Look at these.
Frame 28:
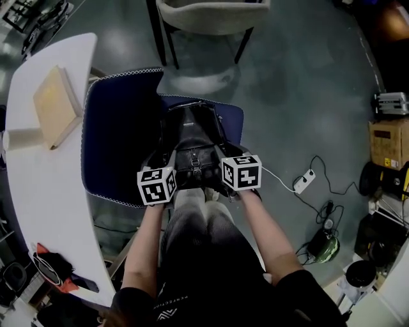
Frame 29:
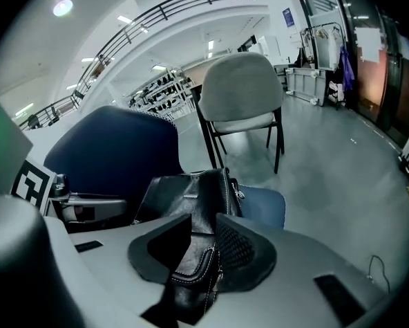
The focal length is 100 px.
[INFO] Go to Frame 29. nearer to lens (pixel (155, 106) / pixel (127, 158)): Pixel (127, 158)
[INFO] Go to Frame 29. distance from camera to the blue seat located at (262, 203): 0.26 meters
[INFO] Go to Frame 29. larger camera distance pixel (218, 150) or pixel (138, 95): Pixel (138, 95)
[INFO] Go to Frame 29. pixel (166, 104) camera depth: 2.93 meters
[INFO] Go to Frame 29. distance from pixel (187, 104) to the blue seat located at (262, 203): 3.57 meters
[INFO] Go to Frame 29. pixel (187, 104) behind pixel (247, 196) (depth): 2.81 meters
